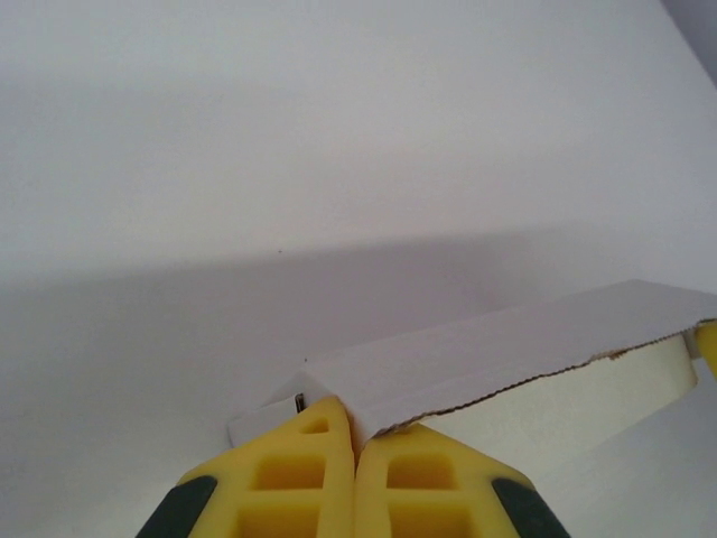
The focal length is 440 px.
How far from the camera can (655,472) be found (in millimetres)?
273

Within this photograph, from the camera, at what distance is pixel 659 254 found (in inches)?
14.46

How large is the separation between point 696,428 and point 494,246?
0.196m

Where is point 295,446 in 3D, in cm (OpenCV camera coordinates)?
(-1.0, 2.9, 7.3)

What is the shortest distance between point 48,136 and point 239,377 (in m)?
0.136

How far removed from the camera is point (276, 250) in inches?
8.66

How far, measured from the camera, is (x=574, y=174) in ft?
1.165

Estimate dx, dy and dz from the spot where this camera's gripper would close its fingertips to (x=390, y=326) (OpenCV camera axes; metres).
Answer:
(0.017, -0.004, 0.140)

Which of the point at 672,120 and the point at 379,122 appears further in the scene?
the point at 672,120

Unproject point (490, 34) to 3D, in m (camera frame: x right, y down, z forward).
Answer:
(0.117, -0.202, 0.375)

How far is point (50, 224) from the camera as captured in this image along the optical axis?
0.593 ft

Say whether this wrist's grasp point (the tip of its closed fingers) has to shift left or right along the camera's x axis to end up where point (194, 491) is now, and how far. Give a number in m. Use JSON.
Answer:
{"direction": "left", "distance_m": 0.024}

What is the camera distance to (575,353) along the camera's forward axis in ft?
0.411

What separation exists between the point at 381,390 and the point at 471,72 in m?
0.316

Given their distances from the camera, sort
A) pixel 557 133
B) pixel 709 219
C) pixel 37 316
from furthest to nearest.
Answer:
pixel 709 219
pixel 557 133
pixel 37 316

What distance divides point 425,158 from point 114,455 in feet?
0.764

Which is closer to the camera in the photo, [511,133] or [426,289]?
[426,289]

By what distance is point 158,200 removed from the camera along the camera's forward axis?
20.4cm

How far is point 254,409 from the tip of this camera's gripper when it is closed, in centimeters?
11.0

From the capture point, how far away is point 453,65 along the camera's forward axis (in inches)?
13.24

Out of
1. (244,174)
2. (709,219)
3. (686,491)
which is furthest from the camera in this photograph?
(709,219)

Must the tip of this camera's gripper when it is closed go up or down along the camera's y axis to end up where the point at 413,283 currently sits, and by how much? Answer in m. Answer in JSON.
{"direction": "up", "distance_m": 0.027}

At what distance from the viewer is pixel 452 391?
100mm

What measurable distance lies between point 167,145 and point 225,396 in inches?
4.88

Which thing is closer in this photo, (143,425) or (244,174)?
(143,425)

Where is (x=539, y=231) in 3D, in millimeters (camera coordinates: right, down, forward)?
(131, -27, 311)

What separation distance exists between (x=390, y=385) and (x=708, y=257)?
0.437 m
